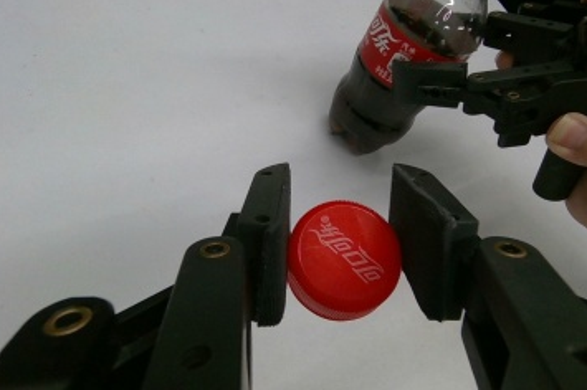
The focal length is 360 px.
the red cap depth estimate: 9.0 centimeters.
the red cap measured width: 2.8 centimeters.
